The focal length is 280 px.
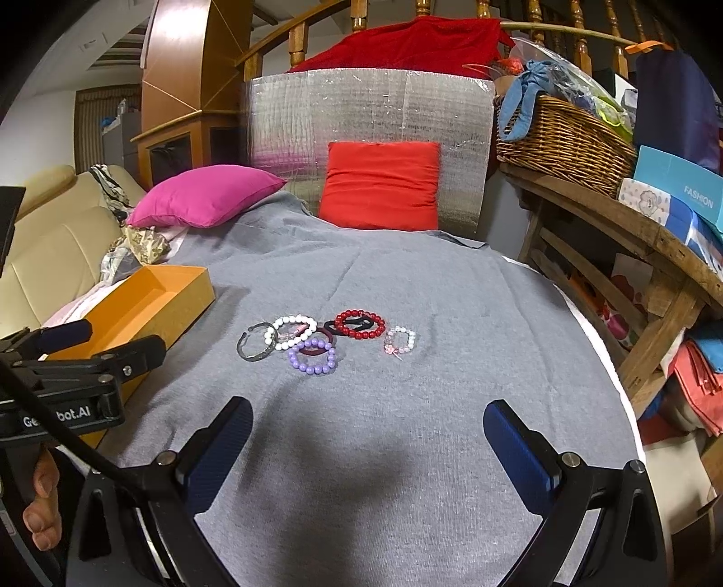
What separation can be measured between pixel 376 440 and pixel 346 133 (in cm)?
105.1

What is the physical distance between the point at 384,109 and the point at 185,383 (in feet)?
3.45

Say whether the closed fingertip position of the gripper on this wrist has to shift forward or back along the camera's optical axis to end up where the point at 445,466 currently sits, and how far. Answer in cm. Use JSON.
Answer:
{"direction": "forward", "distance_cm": 10.1}

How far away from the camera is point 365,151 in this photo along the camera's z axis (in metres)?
0.88

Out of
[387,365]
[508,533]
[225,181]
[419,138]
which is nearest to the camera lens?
[508,533]

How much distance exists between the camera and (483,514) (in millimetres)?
187

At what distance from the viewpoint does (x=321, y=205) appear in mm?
886

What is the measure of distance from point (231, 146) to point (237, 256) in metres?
0.70

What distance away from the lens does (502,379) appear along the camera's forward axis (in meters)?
0.32

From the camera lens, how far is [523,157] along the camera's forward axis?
1.838 ft

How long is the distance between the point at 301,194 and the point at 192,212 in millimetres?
621

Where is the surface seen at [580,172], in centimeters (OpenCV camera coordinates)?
(52.6, -35.9, 46.0)

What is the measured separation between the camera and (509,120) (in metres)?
0.48

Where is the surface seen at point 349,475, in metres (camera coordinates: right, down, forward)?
(-0.015, 0.141, 0.222)

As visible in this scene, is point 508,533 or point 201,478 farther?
point 508,533

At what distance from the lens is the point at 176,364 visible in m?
0.32

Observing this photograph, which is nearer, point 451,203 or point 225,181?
point 225,181

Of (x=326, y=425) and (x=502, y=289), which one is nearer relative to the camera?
(x=326, y=425)

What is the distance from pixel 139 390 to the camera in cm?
27.3

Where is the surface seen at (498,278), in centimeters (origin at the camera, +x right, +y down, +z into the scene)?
(27.8, -8.5, 53.7)

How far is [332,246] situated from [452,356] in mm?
415

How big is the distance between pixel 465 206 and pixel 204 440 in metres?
1.12

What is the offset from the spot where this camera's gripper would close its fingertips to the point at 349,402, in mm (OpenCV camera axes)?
(-19, 54, 160)

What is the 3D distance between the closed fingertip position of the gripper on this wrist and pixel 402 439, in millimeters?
155

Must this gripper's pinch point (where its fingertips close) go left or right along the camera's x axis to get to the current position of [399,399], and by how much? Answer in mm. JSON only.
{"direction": "right", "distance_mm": 35}

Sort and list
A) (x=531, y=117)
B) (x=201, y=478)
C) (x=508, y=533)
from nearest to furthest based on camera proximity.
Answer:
(x=201, y=478) → (x=508, y=533) → (x=531, y=117)

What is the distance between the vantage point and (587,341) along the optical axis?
15.61 inches
